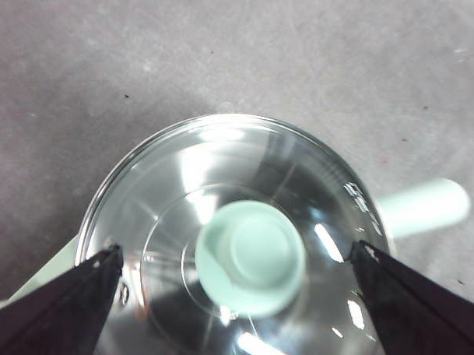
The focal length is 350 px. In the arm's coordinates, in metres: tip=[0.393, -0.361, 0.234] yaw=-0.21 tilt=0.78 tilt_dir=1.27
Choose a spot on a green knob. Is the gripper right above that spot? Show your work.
Green knob: pixel (252, 255)
Going straight down, the gripper lands at: (238, 259)
Gap right in the image ≈ 0.006 m
Gap up in the image ≈ 0.002 m
Image right, in the arm's axes = (cos(yaw), sin(yaw)) = (cos(-0.21), sin(-0.21)) = (0.978, -0.208)
Image up, in the arm's axes = (-sin(yaw), cos(yaw)) = (0.208, 0.978)
Move = gap right × image right + gap up × image up = 0.006 × (0.978, -0.208) + 0.002 × (0.208, 0.978) = (0.006, 0.001) m
Goal = tip + move = (0.393, -0.361) + (0.006, 0.001) = (0.399, -0.360) m
Length of the move = √(0.006² + 0.001²) = 0.006 m
Lined up (within 0.02 m)? 0.006 < 0.02, so yes
